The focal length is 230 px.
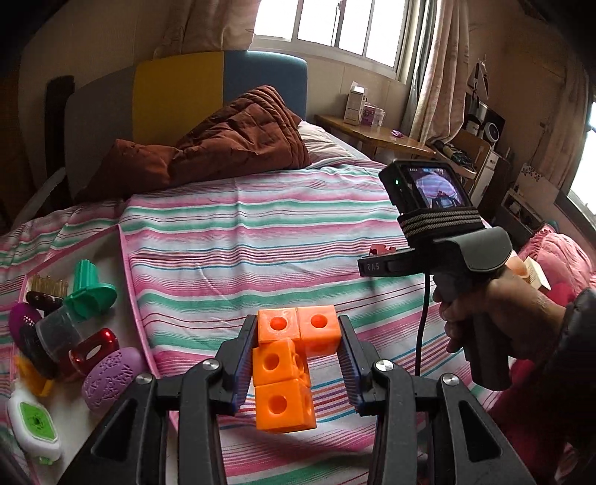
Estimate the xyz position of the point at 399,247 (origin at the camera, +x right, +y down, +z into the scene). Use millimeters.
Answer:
(163, -22, 338)

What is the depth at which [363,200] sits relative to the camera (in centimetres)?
43.0

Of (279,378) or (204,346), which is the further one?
(204,346)

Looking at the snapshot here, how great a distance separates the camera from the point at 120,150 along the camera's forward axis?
0.925 ft

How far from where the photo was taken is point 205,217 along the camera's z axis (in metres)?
0.319

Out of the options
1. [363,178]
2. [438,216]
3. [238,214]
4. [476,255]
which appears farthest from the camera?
[363,178]

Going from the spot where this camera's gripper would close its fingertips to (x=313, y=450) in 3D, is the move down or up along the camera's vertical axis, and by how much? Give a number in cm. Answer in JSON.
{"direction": "down", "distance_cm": 10.4}

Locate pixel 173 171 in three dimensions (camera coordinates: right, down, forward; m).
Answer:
(-0.226, -0.164, 0.354)

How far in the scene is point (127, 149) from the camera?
0.291m

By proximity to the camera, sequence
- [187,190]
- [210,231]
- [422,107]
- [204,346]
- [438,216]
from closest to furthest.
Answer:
[438,216], [204,346], [210,231], [187,190], [422,107]

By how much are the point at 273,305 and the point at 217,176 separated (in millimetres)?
299

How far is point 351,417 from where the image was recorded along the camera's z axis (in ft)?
0.496

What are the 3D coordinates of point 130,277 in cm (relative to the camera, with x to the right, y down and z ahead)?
(-17.8, 1.7, 20.0)

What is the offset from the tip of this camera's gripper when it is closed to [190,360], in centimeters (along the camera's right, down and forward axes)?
(-8.6, 4.6, 3.0)

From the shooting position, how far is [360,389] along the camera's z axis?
0.068 metres

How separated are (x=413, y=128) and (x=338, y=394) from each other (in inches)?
67.48

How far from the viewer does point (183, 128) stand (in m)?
0.715

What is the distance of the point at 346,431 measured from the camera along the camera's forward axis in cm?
13.7

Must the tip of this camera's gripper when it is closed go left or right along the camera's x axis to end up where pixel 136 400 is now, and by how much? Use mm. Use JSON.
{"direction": "left", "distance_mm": 51}

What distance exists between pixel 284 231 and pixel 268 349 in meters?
0.242

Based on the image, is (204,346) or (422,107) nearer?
(204,346)

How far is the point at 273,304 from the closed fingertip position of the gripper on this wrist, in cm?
10.2

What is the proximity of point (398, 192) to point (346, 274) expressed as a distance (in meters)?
0.128

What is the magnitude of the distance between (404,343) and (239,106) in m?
0.660

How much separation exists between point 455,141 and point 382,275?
1942 millimetres

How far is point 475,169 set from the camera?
141.7 cm
